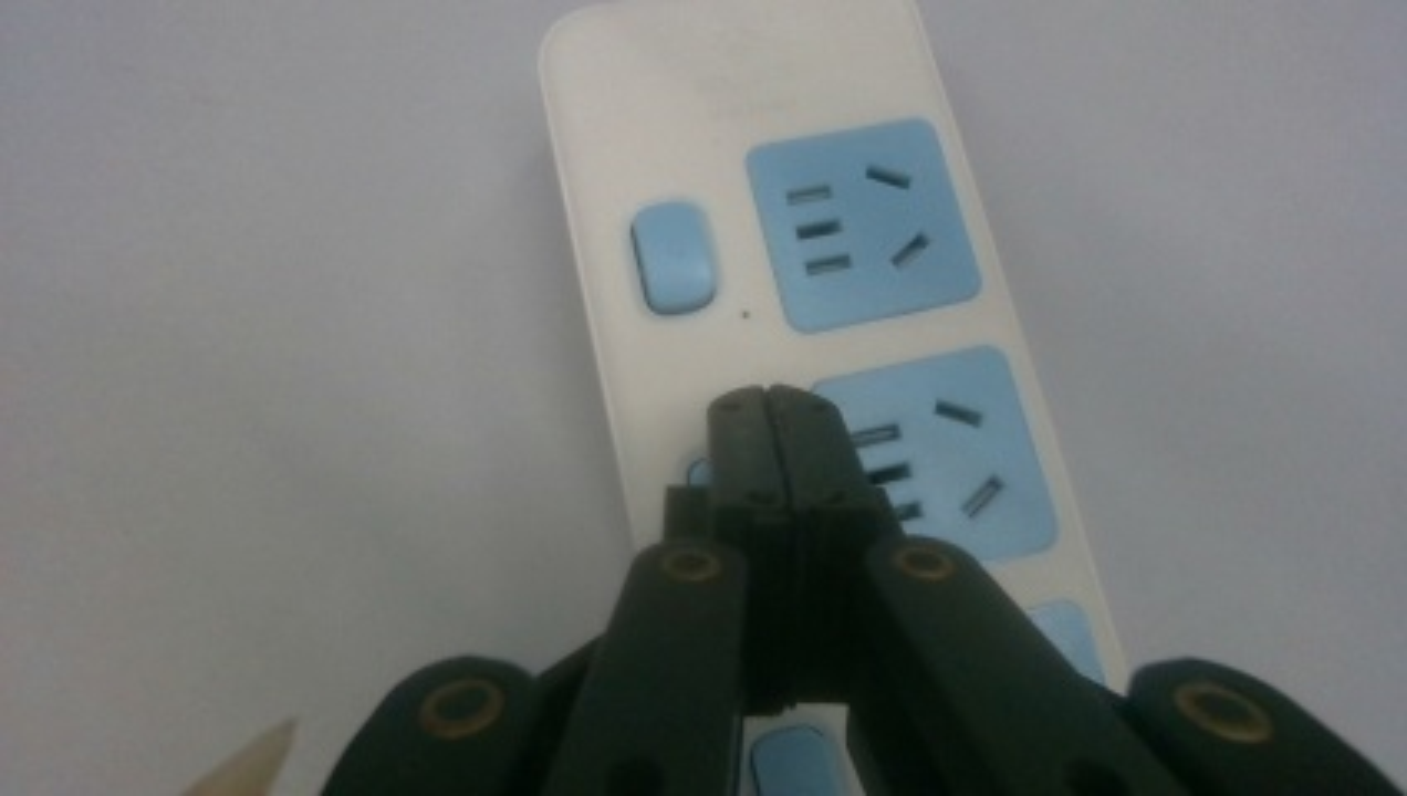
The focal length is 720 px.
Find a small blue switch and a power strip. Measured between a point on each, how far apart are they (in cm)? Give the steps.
Small blue switch: at (671, 240), depth ≈ 11.7 cm
Power strip: at (788, 263), depth ≈ 11.8 cm
Difference in the image plane ≈ 1.9 cm
Depth difference = 11.8 - 11.7 = 0.1 cm
Straight-line distance = √(difference in the image plane² + depth difference²) = √(1.9² + 0.1²) = 1.9 cm
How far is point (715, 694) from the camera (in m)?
0.054
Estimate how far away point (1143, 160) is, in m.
0.160
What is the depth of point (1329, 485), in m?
0.149
